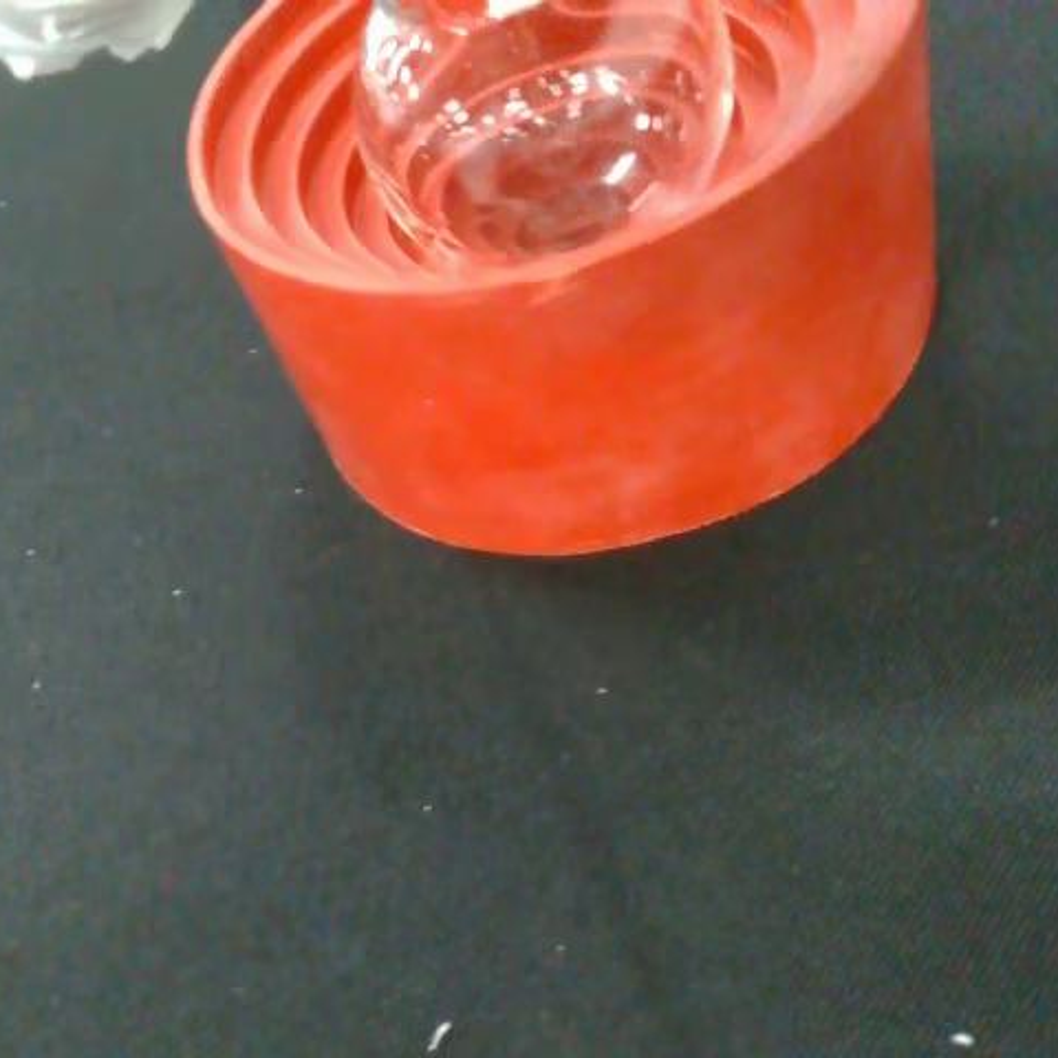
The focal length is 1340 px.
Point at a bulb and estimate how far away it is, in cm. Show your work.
Location: (521, 122)
Edges: (358, 131), (728, 131)
Apparent size = 728 - 358 = 370 px
Real size ≈ 4.8 cm
Depth = focal length · real size / apparent size = 1340 · 4.8 / 370 = 17.4 cm
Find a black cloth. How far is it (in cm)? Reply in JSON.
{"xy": [84, 739], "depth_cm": 19.2}
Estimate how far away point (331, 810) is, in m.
0.172
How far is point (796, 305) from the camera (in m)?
0.159
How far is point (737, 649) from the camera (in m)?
0.168
